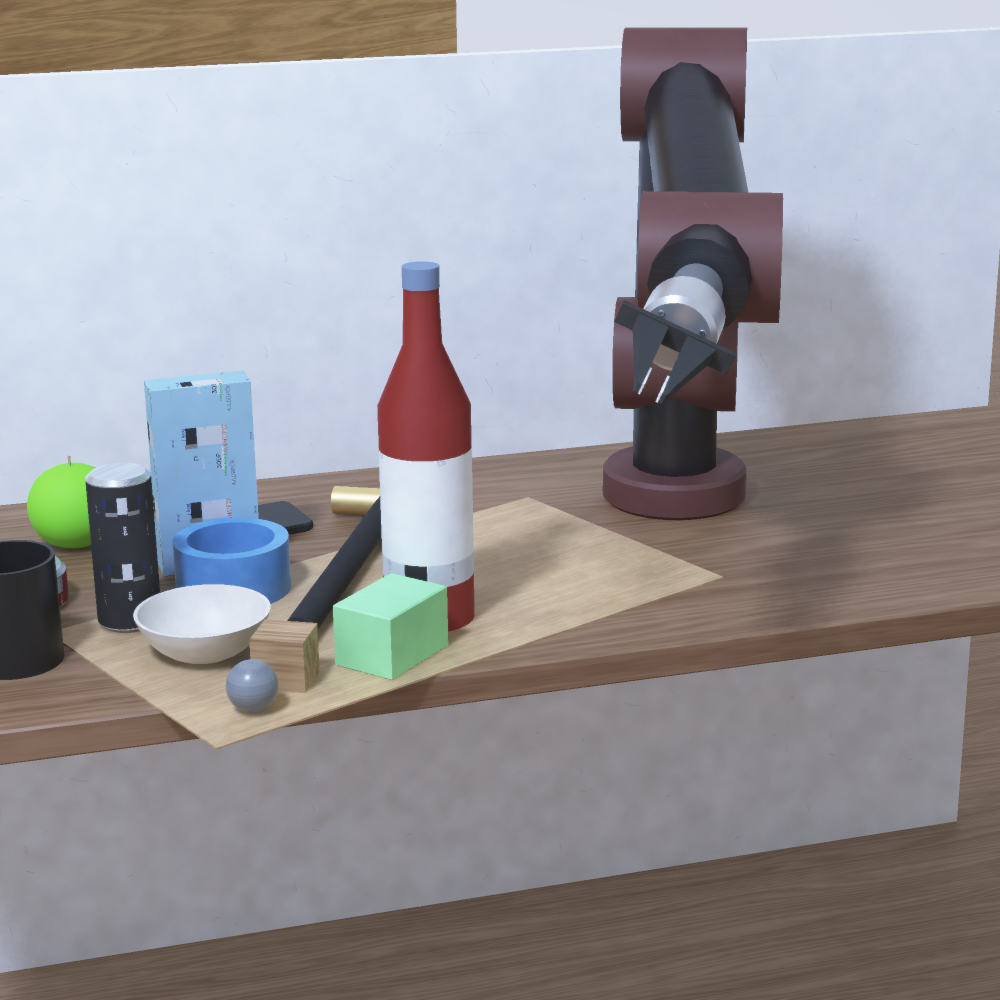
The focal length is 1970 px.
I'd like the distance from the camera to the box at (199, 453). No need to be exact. 1.7 m
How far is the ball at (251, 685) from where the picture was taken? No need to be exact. 1.5 m
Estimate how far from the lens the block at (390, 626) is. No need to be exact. 1.5 m
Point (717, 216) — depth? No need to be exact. 1.6 m
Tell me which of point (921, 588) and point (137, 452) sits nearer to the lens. point (921, 588)
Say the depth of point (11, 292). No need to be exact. 2.0 m
